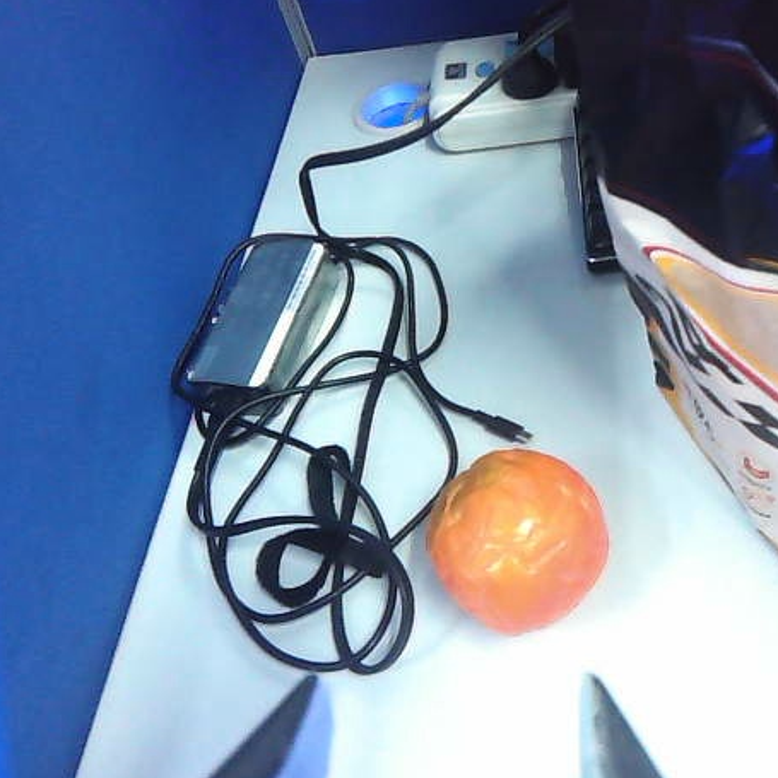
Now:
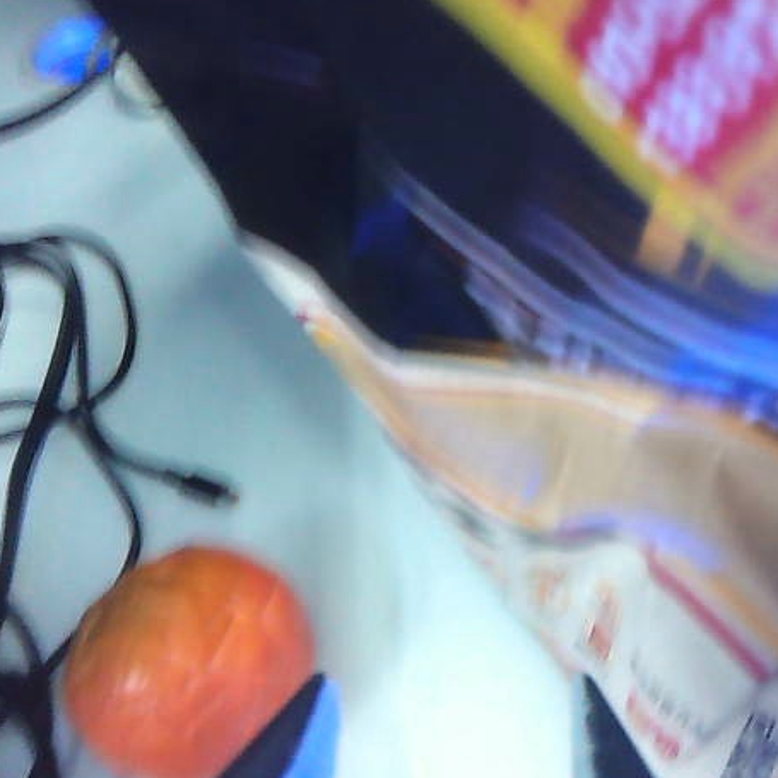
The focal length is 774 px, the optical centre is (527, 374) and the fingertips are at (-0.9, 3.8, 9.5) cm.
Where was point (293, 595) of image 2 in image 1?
[596, 494]
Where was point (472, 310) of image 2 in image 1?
out of view
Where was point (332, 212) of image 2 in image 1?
[698, 162]
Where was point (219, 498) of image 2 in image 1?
[518, 433]
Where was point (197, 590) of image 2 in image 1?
[535, 470]
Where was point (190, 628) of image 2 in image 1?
[534, 494]
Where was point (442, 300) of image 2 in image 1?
out of view
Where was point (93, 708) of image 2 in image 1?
[462, 545]
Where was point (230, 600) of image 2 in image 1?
[558, 480]
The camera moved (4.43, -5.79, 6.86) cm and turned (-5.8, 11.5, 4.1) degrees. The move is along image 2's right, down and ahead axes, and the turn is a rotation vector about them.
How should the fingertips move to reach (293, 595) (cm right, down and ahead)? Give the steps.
Match in image 1: (596, 494)
Lens distortion: small
Without the rotation = (596, 494) rotated by (5.8, -11.5, -4.1) degrees = (446, 415)
Disparity in y = 415 - 595 = -180 px
Pixels from centre = 415 - 374 = 41 px
Depth = (focal length * move down - pixels from centre * move ahead) / disparity = (774 * (-5.79) - 41 * 6.86) / (-180) = (-4481.46 - 281.26) / (-180) = -4762.72 / (-180) = 26.5 cm
Right of the camera = (x - centre x) * depth / focal length = (293 - 527) * 26.5 / 774 = -8.0 cm
Down from the camera = (y - centre y) * depth / focal length = (595 - 374) * 26.5 / 774 = 7.6 cm
Offset = (right, down, depth) - fingertips = (-8.0, 7.6, 26.5) - (-0.9, 3.8, 9.5) = (-7.1, 3.8, 17.0) cm
If I closed now, would that point be between the fingertips? no
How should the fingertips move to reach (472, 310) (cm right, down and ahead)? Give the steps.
Match in image 1: out of view, so can't triangulate
Estimated depth ~ 17.1 cm
Right of the camera = (x - centre x) * depth / focal length = (472 - 527) * 17.1 / 774 = -1.2 cm
Down from the camera = (y - centre y) * depth / focal length = (310 - 374) * 17.1 / 774 = -1.4 cm
Offset = (right, down, depth) - fingertips = (-1.2, -1.4, 17.1) - (-0.9, 3.8, 9.5) = (-0.3, -5.2, 7.6) cm
If I closed now, would that point be between the fingertips? no
